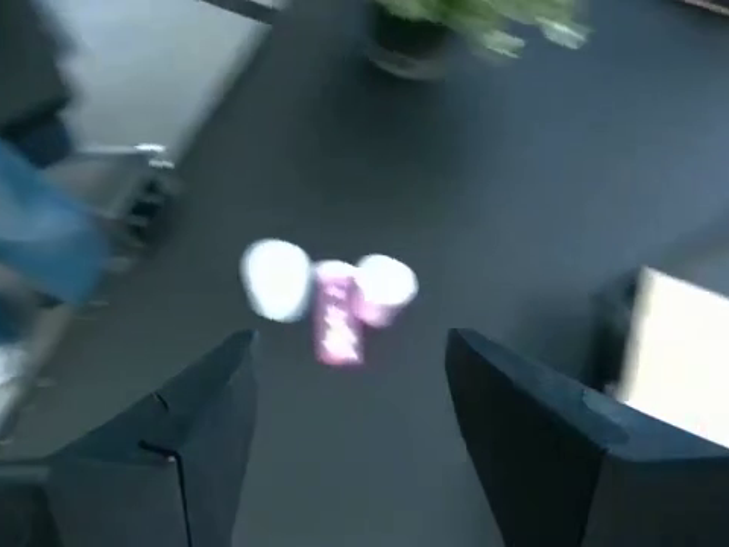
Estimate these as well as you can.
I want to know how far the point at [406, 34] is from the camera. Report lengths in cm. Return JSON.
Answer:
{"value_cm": 36.6}
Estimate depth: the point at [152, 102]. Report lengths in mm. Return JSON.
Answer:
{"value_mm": 381}
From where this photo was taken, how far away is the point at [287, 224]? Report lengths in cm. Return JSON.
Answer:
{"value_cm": 35.4}
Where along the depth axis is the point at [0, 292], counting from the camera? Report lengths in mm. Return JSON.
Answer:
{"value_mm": 309}
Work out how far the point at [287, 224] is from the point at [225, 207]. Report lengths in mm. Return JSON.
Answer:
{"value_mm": 48}
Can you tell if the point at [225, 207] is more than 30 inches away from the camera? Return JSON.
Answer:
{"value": false}
